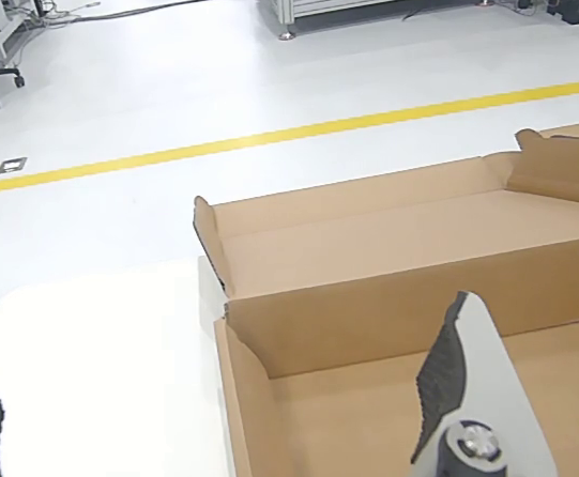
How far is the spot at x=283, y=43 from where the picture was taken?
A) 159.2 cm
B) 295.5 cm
B
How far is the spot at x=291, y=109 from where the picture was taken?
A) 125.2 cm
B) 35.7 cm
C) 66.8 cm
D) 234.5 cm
D
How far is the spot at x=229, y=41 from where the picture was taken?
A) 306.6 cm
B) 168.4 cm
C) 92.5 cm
A
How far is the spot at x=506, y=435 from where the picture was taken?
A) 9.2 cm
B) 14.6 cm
A
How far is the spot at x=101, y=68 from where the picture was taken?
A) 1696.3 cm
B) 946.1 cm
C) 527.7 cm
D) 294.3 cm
D
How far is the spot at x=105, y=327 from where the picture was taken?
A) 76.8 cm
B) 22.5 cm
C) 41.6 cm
C
